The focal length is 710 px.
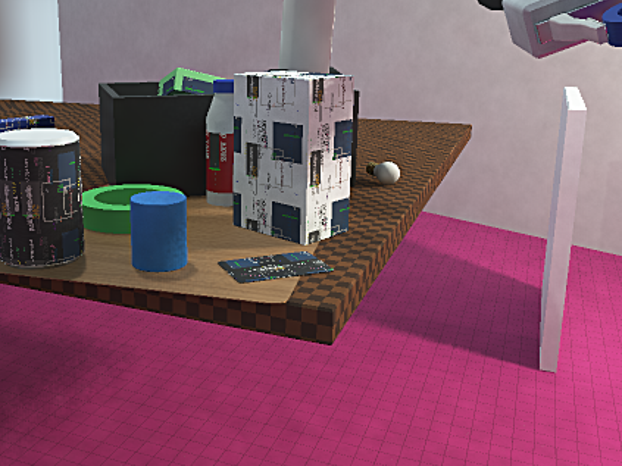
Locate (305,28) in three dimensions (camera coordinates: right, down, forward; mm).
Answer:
(-6, -216, 740)

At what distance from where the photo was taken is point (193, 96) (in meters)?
0.80

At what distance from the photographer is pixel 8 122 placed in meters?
0.84

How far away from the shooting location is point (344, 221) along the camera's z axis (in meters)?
0.71

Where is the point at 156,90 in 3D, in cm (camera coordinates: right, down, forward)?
(-21.6, -20.1, 96.6)

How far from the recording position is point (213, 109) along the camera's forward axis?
770 mm

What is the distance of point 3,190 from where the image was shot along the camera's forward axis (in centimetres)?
55.3

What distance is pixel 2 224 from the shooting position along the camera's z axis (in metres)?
0.56

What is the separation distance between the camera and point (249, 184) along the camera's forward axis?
0.69 m

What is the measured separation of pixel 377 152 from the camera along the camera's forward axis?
1.15m

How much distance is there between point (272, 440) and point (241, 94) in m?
1.03
